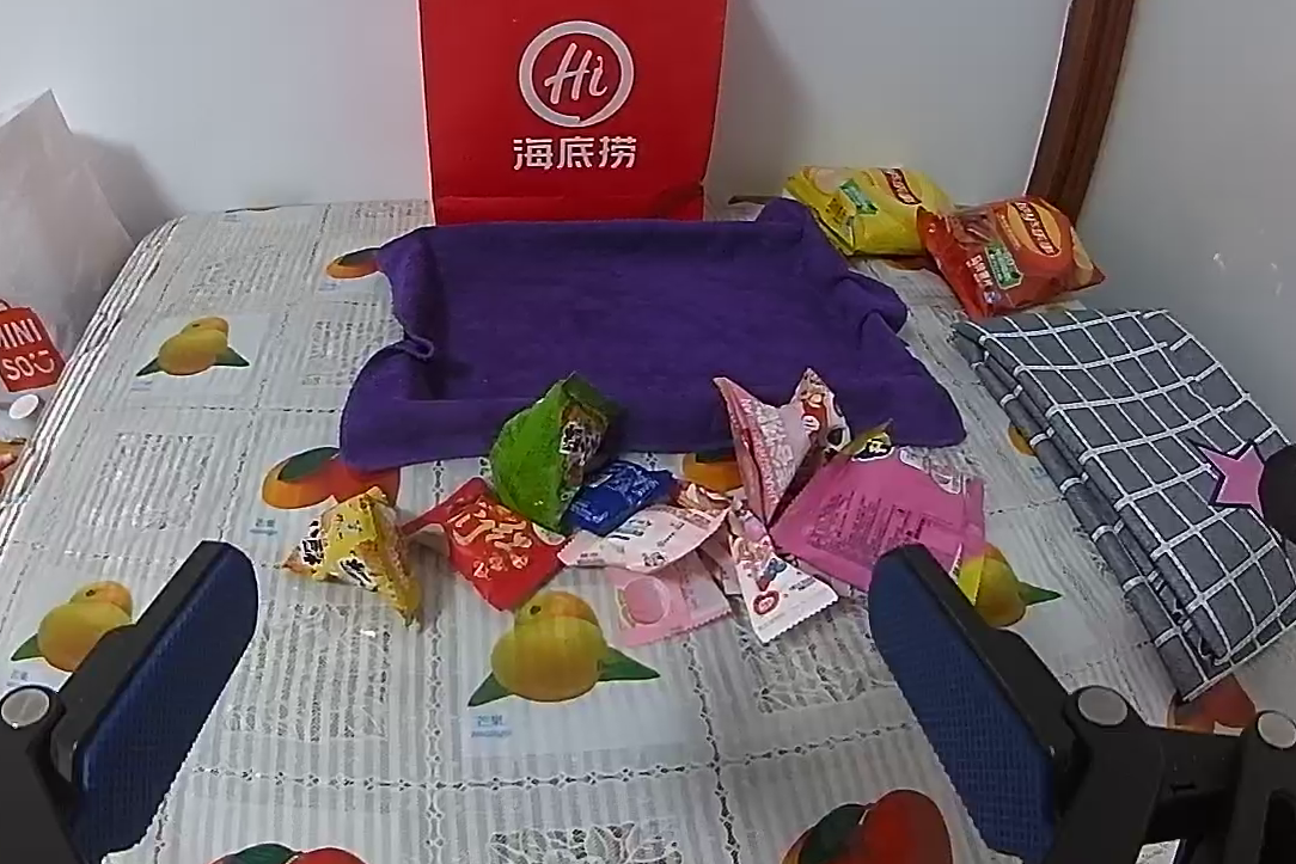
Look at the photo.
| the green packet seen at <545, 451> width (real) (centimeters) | 4.8 |
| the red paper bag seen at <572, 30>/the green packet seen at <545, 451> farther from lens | red paper bag |
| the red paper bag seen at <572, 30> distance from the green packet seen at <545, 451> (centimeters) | 30.5 |
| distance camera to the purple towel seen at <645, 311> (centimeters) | 53.8 |
